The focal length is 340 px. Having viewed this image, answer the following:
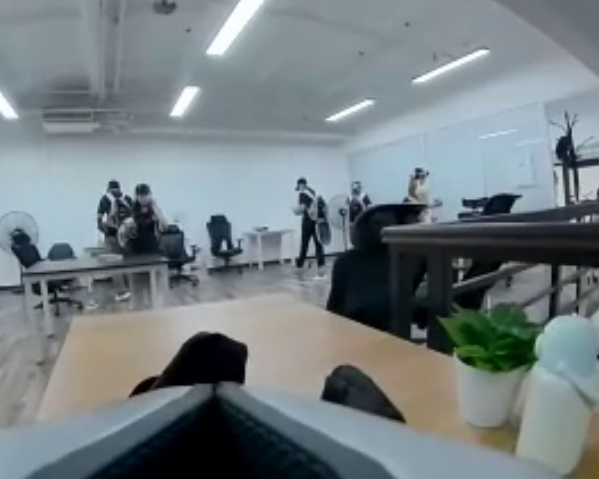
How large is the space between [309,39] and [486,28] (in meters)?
2.890

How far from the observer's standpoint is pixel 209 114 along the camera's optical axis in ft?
19.244

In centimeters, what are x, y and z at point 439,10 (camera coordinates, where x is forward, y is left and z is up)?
(421.5, -209.1, 310.5)

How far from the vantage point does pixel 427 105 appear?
599.4cm

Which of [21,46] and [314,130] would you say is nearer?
[21,46]

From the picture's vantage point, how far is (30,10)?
8.096 feet

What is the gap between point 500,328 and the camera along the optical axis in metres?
0.497

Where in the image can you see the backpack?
[205,357]

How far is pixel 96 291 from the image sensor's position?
4832mm

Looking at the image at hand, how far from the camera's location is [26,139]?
15.187 feet

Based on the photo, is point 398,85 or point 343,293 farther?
point 398,85

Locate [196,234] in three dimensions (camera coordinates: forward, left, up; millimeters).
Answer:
(6110, 1888, 70)

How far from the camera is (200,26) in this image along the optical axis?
12.488ft

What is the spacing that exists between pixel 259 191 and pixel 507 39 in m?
4.999

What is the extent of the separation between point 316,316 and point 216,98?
18.818 feet

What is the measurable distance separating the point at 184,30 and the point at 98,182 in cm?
311.1

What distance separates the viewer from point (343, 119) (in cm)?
683.5

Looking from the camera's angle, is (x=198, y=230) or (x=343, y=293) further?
(x=198, y=230)
